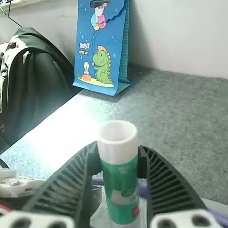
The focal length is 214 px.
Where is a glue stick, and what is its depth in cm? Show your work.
Position in the image: (119, 199)
Endpoints: (103, 174), (136, 174)
Size in the image = 136 - 103 = 33 px
True size ≈ 2.0 cm
Depth = focal length × true size / size in the image = 214 × 2.0 / 33 = 13.0 cm
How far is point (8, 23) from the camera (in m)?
1.304
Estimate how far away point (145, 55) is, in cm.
62.4
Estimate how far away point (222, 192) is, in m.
0.309
